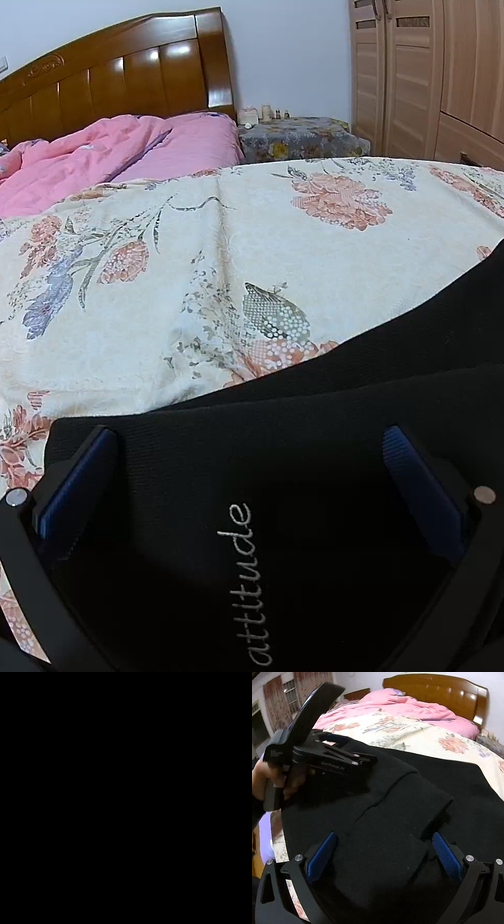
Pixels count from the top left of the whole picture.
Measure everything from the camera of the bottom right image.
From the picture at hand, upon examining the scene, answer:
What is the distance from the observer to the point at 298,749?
0.097 meters

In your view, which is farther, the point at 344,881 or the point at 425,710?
the point at 425,710

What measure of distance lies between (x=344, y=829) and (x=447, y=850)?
0.325ft

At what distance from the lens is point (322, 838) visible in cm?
11.5

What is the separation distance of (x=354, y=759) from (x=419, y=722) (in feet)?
1.243

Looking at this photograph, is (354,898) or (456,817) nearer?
(354,898)

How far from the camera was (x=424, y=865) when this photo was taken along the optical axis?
0.087 m

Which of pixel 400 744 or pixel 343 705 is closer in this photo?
pixel 400 744

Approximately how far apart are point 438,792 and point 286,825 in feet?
0.641

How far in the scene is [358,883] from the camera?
0.078 meters

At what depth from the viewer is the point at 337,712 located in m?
0.959

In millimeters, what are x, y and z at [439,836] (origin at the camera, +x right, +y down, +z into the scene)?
(54, 34, 91)

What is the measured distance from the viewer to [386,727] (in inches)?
14.24

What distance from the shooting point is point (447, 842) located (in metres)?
0.082

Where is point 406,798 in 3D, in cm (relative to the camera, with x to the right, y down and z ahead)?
(3.0, 0.1, 12.1)

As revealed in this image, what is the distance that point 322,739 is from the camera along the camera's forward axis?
0.596 feet

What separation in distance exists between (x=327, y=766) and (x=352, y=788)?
0.045 m

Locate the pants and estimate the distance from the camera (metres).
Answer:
[471,796], 0.119 metres
